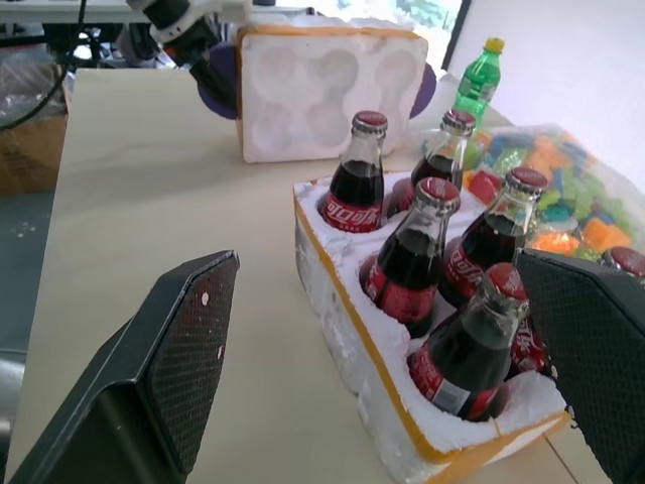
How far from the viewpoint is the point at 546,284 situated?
3.44 inches

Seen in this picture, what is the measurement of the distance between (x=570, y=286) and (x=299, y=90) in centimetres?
47.5

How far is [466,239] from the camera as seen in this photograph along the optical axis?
0.299 metres

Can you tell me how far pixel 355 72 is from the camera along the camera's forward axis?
510 mm

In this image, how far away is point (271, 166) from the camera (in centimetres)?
56.1

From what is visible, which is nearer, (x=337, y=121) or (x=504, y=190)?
(x=504, y=190)

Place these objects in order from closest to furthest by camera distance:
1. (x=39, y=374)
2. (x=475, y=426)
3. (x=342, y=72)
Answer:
(x=475, y=426)
(x=39, y=374)
(x=342, y=72)

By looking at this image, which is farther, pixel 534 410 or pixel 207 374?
pixel 534 410

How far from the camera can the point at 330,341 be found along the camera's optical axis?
13.34 inches

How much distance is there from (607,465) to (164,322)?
79 mm

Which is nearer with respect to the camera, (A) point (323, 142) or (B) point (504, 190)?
(B) point (504, 190)

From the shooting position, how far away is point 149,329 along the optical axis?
6.3 centimetres

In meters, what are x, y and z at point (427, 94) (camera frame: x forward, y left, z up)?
(0.598, -0.166, 0.222)

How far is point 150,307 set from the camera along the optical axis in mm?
68

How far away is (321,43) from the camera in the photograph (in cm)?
47.2

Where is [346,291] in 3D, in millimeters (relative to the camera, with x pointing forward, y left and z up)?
(281, -20, -36)

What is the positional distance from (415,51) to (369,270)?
1.167 ft

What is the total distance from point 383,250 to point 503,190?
0.303 ft

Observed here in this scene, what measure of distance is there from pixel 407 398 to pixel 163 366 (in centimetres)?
20.3

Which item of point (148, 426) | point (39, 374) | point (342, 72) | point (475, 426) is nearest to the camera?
point (148, 426)

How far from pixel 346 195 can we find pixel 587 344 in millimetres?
259

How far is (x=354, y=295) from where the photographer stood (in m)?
0.279

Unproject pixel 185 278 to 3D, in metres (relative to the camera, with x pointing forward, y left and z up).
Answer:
(0.076, 0.025, -0.007)
